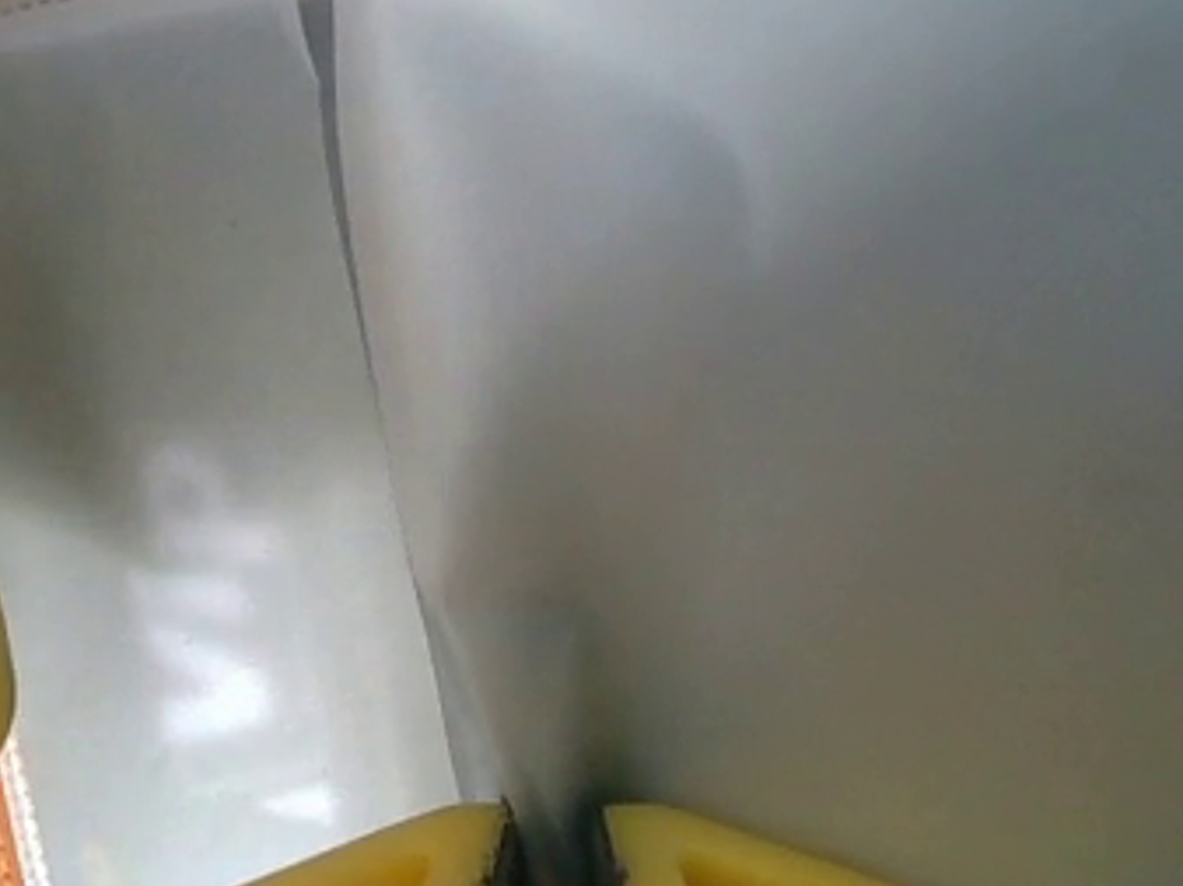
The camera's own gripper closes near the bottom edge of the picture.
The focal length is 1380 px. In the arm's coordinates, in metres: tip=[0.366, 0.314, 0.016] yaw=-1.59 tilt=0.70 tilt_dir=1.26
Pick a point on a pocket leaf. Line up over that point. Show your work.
Pocket leaf: pixel (838, 372)
Going straight down, the gripper lands at: (566, 868)
Offset right in the image ≈ 0.018 m
Offset up in the image ≈ 0.039 m
Image right, in the arm's axes = (cos(yaw), sin(yaw)) = (cos(-1.59), sin(-1.59)) = (-0.019, -1.000)
Image up, in the arm's axes = (-sin(yaw), cos(yaw)) = (1.000, -0.019)
Move = offset right × image right + offset up × image up = 0.018 × (-0.019, -1.000) + 0.039 × (1.000, -0.019) = (0.039, -0.019) m
Target = tip + move = (0.366, 0.314) + (0.039, -0.019) = (0.405, 0.295) m
Distance to move = √(0.039² + (-0.019)²) = 0.043 m
Lined up before moving (within 0.02 m)? 0.043 ≥ 0.02, so no
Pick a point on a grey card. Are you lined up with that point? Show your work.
Grey card: pixel (138, 372)
Going straight down, the gripper lands at: (566, 868)
Offset right in the image ≈ -0.036 m
Offset up in the image ≈ 0.030 m
Image right, in the arm's axes = (cos(yaw), sin(yaw)) = (cos(-1.59), sin(-1.59)) = (-0.019, -1.000)
Image up, in the arm's axes = (-sin(yaw), cos(yaw)) = (1.000, -0.019)
Move = offset right × image right + offset up × image up = -0.036 × (-0.019, -1.000) + 0.030 × (1.000, -0.019) = (0.031, 0.035) m
Target = tip + move = (0.366, 0.314) + (0.031, 0.035) = (0.397, 0.349) m
Distance to move = √(0.031² + 0.035²) = 0.047 m
Lined up (within 0.02 m)? 0.047 ≥ 0.02, so no
